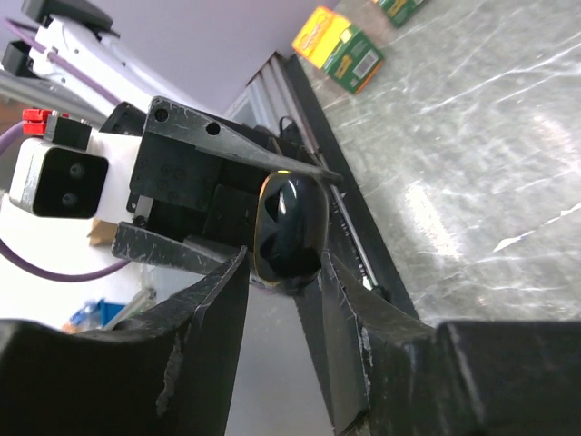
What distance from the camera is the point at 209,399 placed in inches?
3.41

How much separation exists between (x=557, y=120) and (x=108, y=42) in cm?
49.4

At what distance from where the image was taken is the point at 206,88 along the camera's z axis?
2.442 ft

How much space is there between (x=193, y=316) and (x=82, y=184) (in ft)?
0.580

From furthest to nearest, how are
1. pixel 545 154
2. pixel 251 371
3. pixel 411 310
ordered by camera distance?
1. pixel 251 371
2. pixel 411 310
3. pixel 545 154

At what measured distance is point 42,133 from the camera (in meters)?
0.206

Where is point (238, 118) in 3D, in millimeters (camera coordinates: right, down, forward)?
(-124, -205, 752)

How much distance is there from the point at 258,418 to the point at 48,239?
7.302 feet

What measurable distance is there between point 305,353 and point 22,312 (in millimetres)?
1970

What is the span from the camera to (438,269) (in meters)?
0.388

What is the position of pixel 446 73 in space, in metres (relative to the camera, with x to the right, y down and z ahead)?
(0.186, -0.178, 0.441)

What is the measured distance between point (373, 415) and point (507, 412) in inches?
1.50

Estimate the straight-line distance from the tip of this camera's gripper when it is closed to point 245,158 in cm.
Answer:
7.0

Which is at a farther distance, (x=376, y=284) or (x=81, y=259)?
(x=81, y=259)

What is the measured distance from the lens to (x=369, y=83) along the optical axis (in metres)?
0.525

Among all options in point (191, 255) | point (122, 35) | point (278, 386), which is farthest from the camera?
point (122, 35)

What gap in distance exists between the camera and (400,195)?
0.442 m

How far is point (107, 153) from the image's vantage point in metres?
0.228

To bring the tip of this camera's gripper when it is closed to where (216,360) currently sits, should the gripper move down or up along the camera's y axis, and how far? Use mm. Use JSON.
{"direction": "down", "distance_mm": 19}

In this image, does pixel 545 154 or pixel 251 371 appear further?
pixel 251 371

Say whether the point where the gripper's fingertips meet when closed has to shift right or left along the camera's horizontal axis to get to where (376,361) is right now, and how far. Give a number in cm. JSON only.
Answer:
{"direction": "right", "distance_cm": 1.6}

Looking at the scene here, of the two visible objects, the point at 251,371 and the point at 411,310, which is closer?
the point at 411,310

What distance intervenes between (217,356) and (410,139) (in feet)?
1.370

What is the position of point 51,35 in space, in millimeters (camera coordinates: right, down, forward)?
(-247, -181, 355)

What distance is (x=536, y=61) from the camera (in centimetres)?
37.1

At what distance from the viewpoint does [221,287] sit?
0.102 metres

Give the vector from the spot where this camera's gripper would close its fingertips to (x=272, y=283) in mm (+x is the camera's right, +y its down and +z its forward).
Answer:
(-6, 14, 20)
